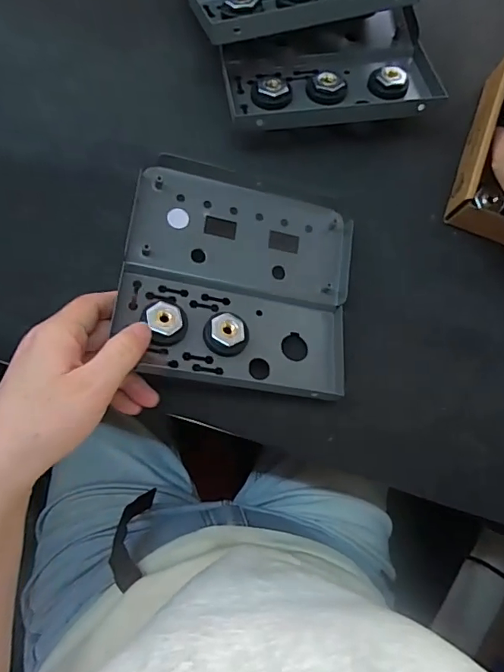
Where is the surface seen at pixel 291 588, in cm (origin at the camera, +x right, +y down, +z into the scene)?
(2.5, 15.7, 29.7)

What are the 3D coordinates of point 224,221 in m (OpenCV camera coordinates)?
(-0.020, -0.083, 0.345)

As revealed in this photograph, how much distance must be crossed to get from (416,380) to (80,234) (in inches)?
11.00

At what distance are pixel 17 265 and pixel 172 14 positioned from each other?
0.23 metres

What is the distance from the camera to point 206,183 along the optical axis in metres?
0.35

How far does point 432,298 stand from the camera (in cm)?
36.5

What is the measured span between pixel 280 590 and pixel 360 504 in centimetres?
27.6

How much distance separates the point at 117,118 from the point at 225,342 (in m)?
0.20

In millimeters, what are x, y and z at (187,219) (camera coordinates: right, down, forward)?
(-46, -83, 339)

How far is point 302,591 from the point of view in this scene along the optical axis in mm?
294

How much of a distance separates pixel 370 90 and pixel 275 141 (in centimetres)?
8.1

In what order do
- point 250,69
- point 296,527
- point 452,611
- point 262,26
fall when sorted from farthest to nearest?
point 452,611, point 296,527, point 250,69, point 262,26

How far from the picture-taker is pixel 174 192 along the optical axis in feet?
1.11

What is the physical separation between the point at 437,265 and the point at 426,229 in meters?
0.03

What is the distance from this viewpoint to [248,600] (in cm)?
27.9

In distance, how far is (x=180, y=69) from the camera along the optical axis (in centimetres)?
37.3

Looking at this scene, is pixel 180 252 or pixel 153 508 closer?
pixel 180 252

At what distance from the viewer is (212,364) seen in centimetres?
31.8

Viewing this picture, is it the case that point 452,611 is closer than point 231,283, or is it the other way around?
point 231,283

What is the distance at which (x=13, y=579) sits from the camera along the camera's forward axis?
0.28 m

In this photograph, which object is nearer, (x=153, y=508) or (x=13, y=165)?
(x=13, y=165)

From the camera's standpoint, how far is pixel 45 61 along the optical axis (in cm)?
36.4

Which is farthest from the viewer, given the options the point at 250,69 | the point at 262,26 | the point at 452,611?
the point at 452,611
